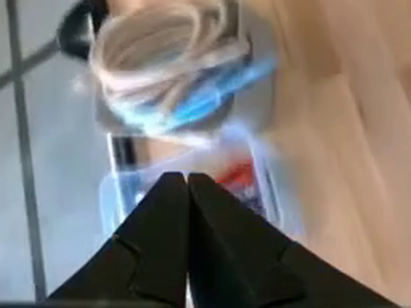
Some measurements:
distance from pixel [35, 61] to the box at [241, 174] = 189.1 cm
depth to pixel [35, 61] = 221.8 cm
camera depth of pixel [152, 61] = 49.7 cm
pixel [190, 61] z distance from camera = 46.2 cm
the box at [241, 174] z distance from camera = 55.4 cm
